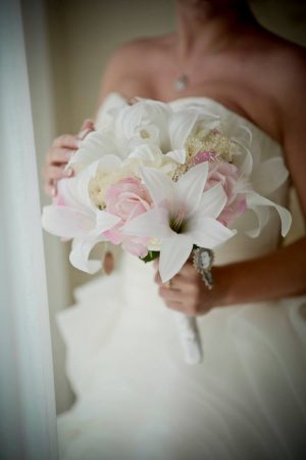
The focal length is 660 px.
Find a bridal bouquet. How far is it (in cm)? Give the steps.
Position in the image: (162, 185)
Edge pixels: (44, 208), (283, 165)
Size in pixels = sqrt((283 - 44)^2 + (208 - 165)^2) = 243 px
Actual size ≈ 28.7 cm
Depth = focal length * actual size / size in pixels = 660 * 28.7 / 243 = 78.0 cm
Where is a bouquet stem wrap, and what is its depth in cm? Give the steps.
Position in the image: (189, 337)
Edge pixels: (183, 313), (196, 363)
Size in pixels = sqrt((196 - 183)^2 + (363 - 313)^2) = 52 px
Actual size ≈ 7.4 cm
Depth = focal length * actual size / size in pixels = 660 * 7.4 / 52 = 93.9 cm
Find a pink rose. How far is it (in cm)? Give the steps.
Position in the image: (128, 210)
Edge pixels: (125, 179), (131, 253)
Size in pixels = sqrt((131 - 125)^2 + (253 - 179)^2) = 74 px
Actual size ≈ 8.5 cm
Depth = focal length * actual size / size in pixels = 660 * 8.5 / 74 = 75.8 cm
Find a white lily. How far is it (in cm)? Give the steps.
Position in the image: (181, 217)
Edge pixels: (164, 281), (194, 167)
Size in pixels = sqrt((194 - 164)^2 + (281 - 167)^2) = 118 px
Actual size ≈ 13.4 cm
Depth = focal length * actual size / size in pixels = 660 * 13.4 / 118 = 74.9 cm
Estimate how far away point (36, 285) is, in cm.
78.3
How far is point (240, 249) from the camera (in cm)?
101.3
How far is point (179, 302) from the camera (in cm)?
90.8
